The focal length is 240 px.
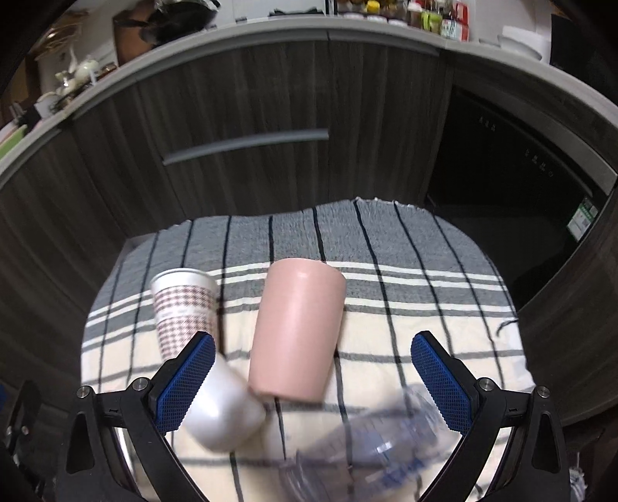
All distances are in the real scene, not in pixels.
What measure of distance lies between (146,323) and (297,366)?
206mm

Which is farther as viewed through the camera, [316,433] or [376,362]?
[376,362]

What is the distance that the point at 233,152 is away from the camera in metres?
0.71

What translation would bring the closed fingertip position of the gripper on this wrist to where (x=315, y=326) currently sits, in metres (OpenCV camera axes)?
(0.001, 0.009, 0.044)

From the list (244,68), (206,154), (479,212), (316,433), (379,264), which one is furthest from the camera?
(206,154)

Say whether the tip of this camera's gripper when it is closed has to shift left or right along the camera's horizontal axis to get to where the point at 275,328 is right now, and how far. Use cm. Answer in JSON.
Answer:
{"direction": "left", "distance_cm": 2.8}

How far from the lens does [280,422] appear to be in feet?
0.57

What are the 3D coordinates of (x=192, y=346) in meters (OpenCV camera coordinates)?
(-0.052, 0.035, 0.090)

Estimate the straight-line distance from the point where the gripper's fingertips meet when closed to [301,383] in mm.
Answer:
53

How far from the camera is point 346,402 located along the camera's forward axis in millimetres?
186

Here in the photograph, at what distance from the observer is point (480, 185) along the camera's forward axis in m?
0.54

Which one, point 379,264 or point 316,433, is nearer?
point 316,433

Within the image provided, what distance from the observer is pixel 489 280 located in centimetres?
25.6

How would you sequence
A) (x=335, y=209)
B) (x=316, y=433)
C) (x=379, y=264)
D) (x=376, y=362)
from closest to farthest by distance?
(x=316, y=433)
(x=376, y=362)
(x=379, y=264)
(x=335, y=209)

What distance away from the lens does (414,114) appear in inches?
25.05

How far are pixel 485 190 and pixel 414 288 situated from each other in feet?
1.71

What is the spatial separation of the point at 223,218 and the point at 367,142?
2.018 ft

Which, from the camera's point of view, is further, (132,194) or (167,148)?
(132,194)

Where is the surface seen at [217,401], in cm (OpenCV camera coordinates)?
(-6.5, 9.3, 13.5)

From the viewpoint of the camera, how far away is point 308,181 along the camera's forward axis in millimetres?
839

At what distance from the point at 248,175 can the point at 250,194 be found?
8.4cm

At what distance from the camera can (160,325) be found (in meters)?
0.17

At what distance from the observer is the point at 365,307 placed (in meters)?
0.24

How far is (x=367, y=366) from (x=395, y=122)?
774mm

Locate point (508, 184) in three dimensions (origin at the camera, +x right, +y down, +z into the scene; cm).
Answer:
(49.6, -20.6, 42.2)

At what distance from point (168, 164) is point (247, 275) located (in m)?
0.71

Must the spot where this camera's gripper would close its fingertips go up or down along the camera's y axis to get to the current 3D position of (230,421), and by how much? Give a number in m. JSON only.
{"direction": "down", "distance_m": 0.070}
